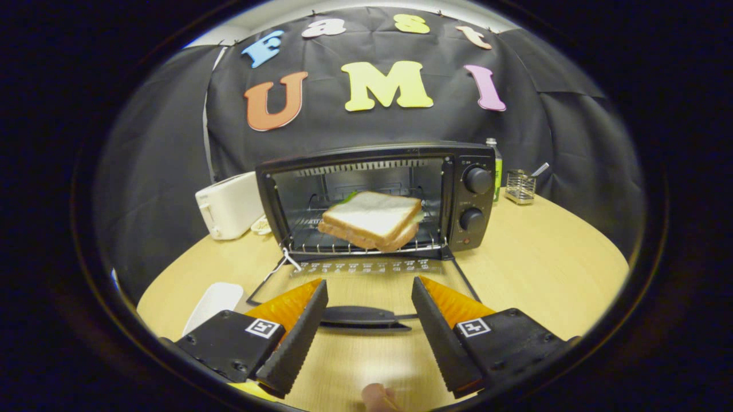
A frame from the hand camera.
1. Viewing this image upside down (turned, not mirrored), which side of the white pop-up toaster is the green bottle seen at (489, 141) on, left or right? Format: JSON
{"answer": "left"}
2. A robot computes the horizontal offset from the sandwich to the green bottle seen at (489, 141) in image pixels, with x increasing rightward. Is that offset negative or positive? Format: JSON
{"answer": "positive"}
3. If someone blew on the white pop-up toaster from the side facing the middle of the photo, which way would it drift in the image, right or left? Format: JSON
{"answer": "left"}
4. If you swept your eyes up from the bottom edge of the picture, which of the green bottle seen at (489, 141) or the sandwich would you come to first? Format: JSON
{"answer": "the sandwich"}
